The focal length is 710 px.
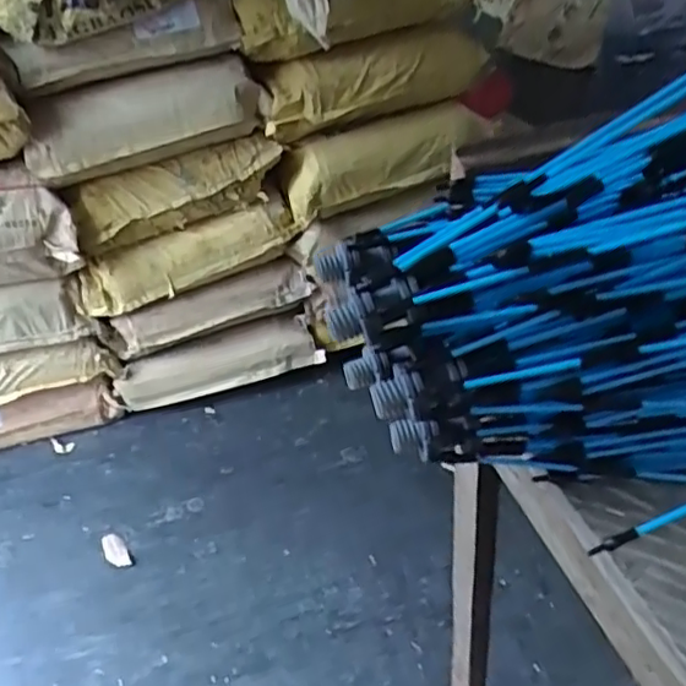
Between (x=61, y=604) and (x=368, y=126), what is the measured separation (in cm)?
97.9

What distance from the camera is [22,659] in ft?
3.538

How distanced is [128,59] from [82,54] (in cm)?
7.5

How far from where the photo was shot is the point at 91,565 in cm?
120.3

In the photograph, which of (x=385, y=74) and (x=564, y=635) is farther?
(x=385, y=74)

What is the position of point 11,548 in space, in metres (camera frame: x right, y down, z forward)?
(-0.586, 0.363, 1.259)

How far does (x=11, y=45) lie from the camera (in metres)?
1.132

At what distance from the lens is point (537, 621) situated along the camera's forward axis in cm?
105.7

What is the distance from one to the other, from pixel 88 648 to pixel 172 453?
39.6 centimetres

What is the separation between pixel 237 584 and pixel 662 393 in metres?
0.977

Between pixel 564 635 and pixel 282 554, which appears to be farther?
pixel 282 554

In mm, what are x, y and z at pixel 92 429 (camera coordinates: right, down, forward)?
(-503, 173, 1431)

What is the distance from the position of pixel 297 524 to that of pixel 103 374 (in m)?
0.484

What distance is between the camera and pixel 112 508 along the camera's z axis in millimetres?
1285

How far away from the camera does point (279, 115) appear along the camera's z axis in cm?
125.3

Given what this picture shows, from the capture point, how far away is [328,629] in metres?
1.073

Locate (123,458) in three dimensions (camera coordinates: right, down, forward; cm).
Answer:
(-42.7, 22.5, 138.3)

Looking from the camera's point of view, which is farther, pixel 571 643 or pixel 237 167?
pixel 237 167

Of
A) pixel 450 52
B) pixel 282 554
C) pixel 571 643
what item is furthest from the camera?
pixel 450 52

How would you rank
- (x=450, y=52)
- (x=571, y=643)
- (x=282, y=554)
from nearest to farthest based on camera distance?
(x=571, y=643)
(x=282, y=554)
(x=450, y=52)

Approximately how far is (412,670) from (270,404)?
59.9 cm

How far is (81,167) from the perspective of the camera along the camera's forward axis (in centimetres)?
117.7

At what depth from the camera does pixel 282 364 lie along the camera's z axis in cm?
146.5
